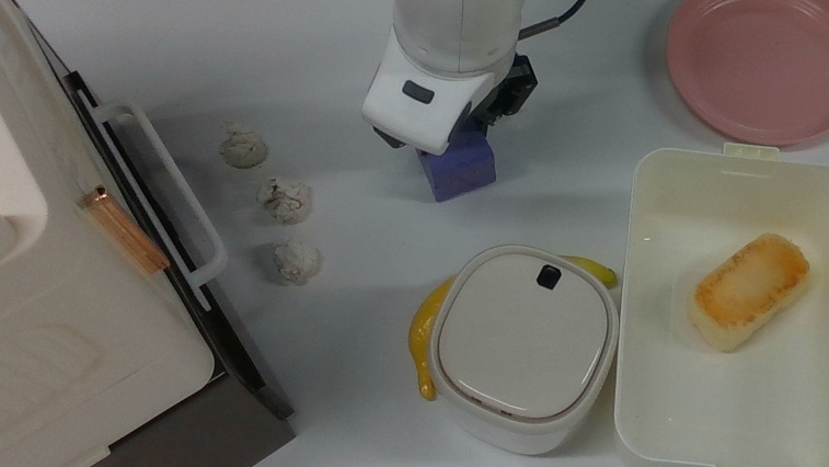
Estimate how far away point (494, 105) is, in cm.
84.3
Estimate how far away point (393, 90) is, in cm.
66.5
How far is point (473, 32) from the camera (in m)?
0.605
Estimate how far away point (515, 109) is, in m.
0.842
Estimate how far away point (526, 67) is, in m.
0.804
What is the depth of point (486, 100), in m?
0.745
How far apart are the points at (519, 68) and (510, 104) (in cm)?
4.1
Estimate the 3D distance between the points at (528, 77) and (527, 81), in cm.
0.4
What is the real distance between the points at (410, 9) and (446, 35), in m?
0.028
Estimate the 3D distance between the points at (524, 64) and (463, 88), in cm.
14.6
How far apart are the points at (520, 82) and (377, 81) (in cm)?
16.6
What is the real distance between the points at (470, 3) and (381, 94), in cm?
12.5
